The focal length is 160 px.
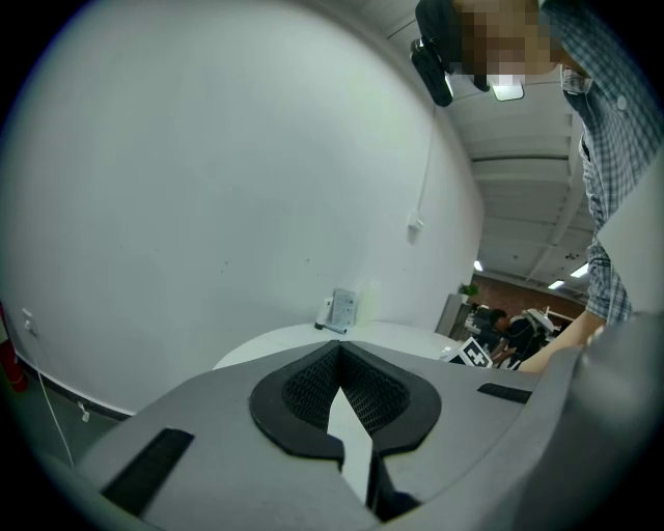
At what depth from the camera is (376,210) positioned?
63.2cm

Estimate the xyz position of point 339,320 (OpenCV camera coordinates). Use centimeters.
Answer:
(2.1, 21.8, 59.6)

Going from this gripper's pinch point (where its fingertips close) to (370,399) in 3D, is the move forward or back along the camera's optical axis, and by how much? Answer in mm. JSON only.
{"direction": "back", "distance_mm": 40}

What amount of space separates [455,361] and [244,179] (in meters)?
0.621

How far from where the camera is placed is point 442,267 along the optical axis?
3.634 ft

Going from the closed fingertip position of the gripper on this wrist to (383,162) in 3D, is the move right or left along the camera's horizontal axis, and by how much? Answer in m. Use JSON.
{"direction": "right", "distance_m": 0.207}

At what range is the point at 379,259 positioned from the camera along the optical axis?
2.303ft

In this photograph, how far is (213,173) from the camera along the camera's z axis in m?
0.320

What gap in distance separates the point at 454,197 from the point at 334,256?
47.01 inches

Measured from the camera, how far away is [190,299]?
1.145ft

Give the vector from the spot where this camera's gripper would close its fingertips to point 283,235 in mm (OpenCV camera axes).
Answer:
(-164, -145, 357)

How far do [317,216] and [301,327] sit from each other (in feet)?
1.231

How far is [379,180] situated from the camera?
609 millimetres

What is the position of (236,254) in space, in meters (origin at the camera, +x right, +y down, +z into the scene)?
(-0.280, -0.031, 0.404)

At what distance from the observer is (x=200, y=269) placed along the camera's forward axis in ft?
1.166

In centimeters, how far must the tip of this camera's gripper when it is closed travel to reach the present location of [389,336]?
62.0

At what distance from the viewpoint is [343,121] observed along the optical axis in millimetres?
467

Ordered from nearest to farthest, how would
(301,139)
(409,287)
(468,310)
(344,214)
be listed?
1. (301,139)
2. (344,214)
3. (409,287)
4. (468,310)

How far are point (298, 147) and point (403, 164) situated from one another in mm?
530

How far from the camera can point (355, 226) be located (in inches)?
23.51

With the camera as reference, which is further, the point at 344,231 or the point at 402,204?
the point at 402,204

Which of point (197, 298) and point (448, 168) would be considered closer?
point (197, 298)

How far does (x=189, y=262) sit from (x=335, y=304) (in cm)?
50.2

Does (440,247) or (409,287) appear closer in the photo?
(409,287)

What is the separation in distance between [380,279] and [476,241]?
6.236ft

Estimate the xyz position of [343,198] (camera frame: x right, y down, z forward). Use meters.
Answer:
(0.035, -0.245, 0.545)

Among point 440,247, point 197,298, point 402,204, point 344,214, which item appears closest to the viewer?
point 197,298
